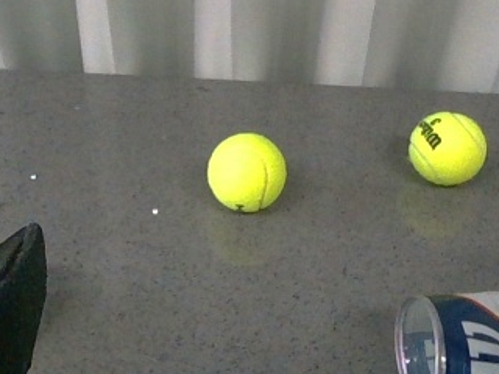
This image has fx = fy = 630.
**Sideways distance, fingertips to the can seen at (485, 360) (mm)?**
Relative to the jaws, the side-to-side position of the can seen at (485, 360) is 127 millimetres to the right.

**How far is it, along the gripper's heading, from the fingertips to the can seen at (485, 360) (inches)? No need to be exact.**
Depth-wise, along the approach, the can seen at (485, 360) lies in front of the fingers by 6 inches.

